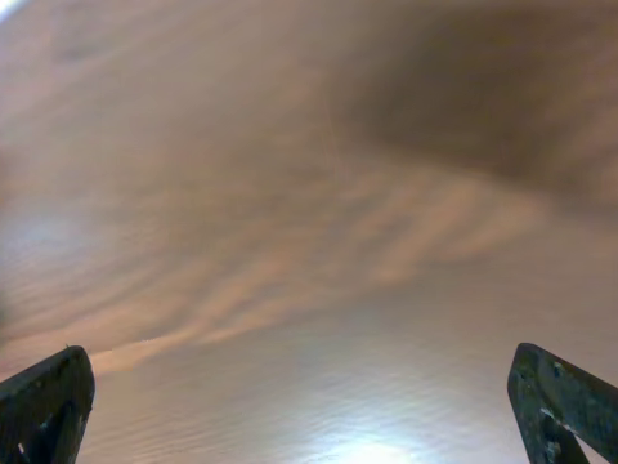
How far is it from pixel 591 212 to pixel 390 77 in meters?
0.120

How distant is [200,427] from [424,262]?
16.9cm

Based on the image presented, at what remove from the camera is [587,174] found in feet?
0.639

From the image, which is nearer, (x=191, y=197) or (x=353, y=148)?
(x=353, y=148)

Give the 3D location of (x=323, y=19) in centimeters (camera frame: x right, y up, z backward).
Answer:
(0.9, 12.8, -25.2)

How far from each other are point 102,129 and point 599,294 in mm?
330

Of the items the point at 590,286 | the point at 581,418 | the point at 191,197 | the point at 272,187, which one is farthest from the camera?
the point at 191,197

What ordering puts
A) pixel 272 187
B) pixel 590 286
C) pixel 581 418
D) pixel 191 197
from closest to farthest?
pixel 581 418, pixel 590 286, pixel 272 187, pixel 191 197

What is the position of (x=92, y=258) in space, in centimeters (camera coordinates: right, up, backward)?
(-16.1, -2.0, -30.3)

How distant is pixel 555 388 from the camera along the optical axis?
81 millimetres

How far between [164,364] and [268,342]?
7.9 cm

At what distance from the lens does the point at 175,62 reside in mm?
292

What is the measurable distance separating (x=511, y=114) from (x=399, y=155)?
57 millimetres

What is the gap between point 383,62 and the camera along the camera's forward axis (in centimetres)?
23.5

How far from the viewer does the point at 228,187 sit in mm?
265

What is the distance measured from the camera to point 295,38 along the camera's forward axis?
0.258 meters

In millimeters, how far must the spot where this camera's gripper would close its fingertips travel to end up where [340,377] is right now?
141

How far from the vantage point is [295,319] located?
239 millimetres

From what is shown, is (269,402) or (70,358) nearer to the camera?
(70,358)

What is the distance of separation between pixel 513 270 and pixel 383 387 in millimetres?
87

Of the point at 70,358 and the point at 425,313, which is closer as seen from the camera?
the point at 70,358

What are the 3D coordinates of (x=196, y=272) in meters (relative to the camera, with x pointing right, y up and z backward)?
(-0.073, -0.026, -0.267)

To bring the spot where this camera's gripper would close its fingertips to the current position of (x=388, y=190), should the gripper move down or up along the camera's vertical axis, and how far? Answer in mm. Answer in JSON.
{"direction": "up", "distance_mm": 57}

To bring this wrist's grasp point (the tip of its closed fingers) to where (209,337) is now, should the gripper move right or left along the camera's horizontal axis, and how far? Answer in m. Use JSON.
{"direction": "left", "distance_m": 0.059}

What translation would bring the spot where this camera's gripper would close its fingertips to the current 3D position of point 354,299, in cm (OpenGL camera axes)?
(2.8, -0.2, -13.3)

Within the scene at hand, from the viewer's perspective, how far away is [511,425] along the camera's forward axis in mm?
196

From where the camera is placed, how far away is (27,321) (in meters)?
0.322
